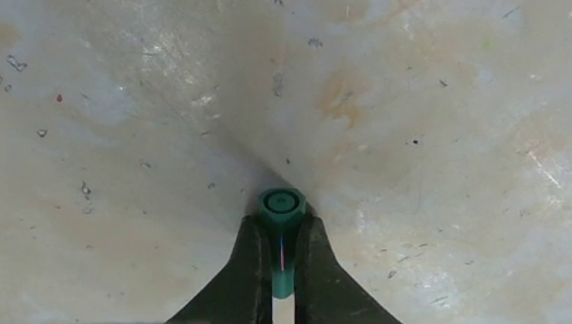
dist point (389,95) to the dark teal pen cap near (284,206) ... 3.9 centimetres
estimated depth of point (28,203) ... 14.8 centimetres
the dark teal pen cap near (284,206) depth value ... 14.0 centimetres
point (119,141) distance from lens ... 13.5 centimetres
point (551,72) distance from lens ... 12.0 centimetres
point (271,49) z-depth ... 11.9 centimetres
